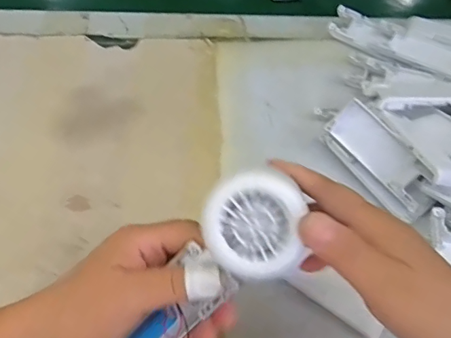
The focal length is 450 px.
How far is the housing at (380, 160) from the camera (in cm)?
40.5
